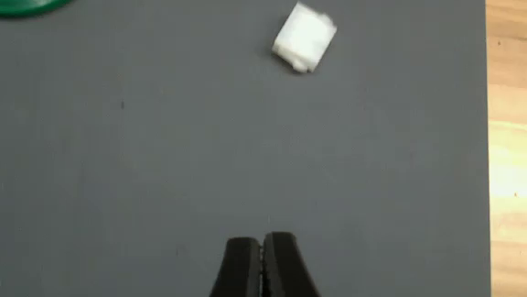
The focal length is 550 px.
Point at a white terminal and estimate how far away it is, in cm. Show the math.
Location: (304, 38)
Edge pixels: (290, 63), (318, 13)
Apparent size = sqrt((318 - 290)^2 + (63 - 13)^2) = 57 px
True size ≈ 2.9 cm
Distance = focal length * true size / apparent size = 550 * 2.9 / 57 = 28.0 cm
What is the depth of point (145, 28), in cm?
27.8
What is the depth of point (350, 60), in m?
0.29
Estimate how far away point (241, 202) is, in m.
0.26
